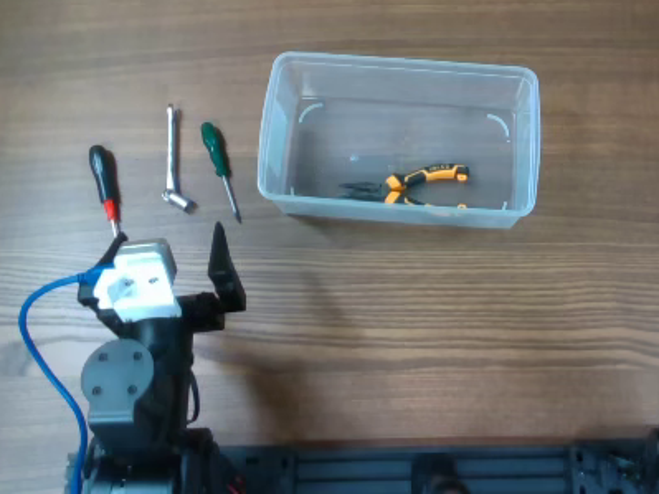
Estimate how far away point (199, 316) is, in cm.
70.4
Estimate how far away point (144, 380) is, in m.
0.580
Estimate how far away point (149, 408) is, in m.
0.597
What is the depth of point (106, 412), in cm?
56.7
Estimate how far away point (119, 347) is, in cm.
59.4
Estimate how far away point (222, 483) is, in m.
0.725
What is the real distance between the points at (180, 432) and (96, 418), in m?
0.106
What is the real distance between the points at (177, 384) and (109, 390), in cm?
9.1
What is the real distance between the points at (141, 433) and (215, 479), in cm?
15.0
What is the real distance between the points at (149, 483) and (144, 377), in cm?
9.4
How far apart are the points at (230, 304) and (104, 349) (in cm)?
15.8
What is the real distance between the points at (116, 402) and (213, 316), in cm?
14.8
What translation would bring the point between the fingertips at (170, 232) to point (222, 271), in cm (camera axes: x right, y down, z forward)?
6.7, 3.4, -6.4
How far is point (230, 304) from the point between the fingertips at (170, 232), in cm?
9.9
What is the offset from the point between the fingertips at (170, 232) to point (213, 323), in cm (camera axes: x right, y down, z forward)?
5.4, 8.5, -4.1
